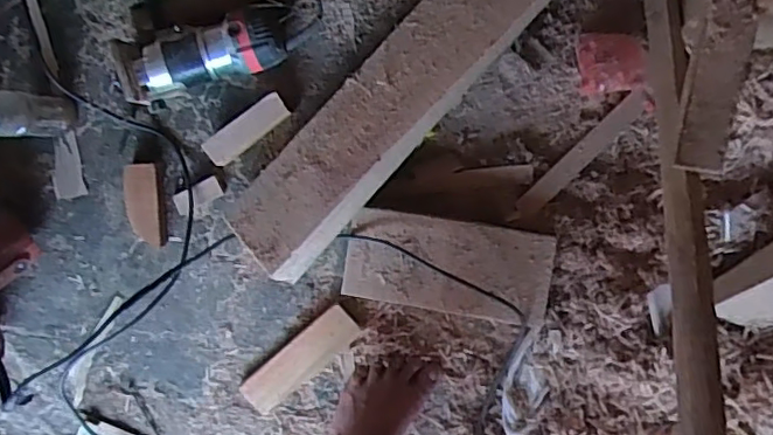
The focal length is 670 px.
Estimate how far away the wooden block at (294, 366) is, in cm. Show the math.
Edges: (249, 404), (351, 316)
Actual span ≈ 19.0 cm
Apparent span = √((351 − 249)² + (404 − 316)²) = 135 px
Depth = focal length × actual span / apparent span = 670 × 19.0 / 135 = 94.3 cm
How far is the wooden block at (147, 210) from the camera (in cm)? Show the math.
Edges: (142, 163), (154, 247)
Actual span ≈ 11.7 cm
Apparent span = √((154 − 142)² + (247 − 163)²) = 85 px
Depth = focal length × actual span / apparent span = 670 × 11.7 / 85 = 92.2 cm
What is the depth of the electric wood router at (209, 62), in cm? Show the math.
Edges: (115, 74), (284, 36)
Actual span ≈ 22.4 cm
Apparent span = √((284 − 115)² + (74 − 36)²) = 173 px
Depth = focal length × actual span / apparent span = 670 × 22.4 / 173 = 86.8 cm
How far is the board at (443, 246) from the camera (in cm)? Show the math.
Edges: (347, 248), (550, 283)
Actual span ≈ 26.6 cm
Apparent span = √((550 − 347)² + (283 − 248)²) = 206 px
Depth = focal length × actual span / apparent span = 670 × 26.6 / 206 = 86.5 cm
